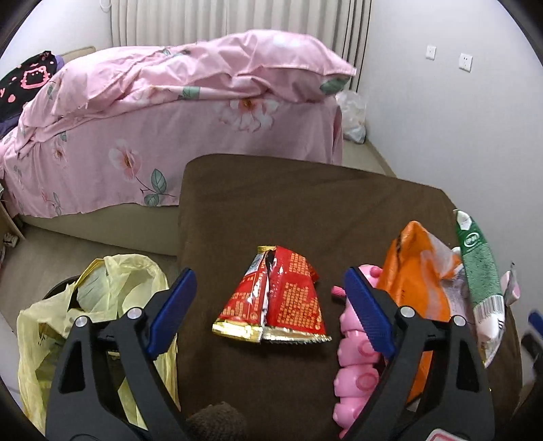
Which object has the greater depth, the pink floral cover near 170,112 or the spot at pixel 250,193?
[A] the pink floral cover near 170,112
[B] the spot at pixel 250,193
[A]
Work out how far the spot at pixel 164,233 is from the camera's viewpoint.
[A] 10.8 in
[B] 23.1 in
[B]
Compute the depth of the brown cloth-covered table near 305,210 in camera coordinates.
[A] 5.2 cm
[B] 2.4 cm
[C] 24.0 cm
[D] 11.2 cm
[C]
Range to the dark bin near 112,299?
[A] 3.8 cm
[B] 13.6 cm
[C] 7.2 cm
[B]
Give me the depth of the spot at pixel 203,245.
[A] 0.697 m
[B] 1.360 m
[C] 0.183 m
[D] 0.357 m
[C]
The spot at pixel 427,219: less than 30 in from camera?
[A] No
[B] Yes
[B]
